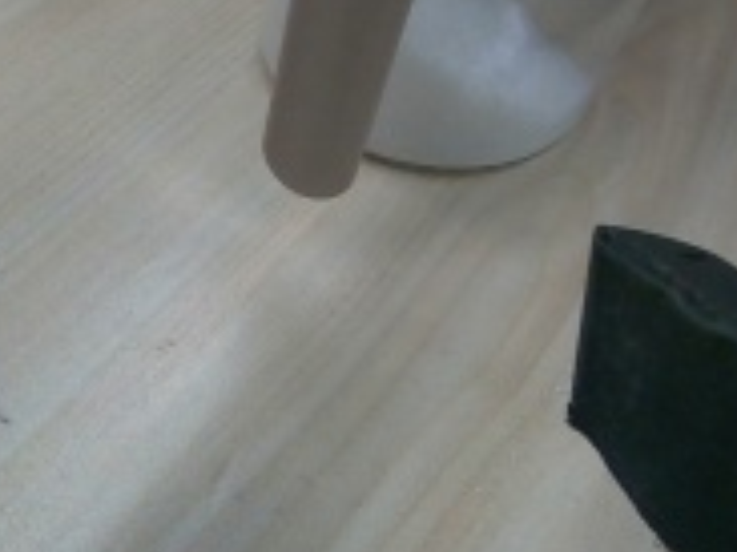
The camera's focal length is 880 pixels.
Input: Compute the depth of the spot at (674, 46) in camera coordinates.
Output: It's about 24.1 cm away.
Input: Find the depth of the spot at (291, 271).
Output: Approximately 17.5 cm.
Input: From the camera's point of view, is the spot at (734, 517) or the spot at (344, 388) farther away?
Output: Probably the spot at (344, 388).
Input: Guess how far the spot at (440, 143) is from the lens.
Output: Depth: 18.7 cm.
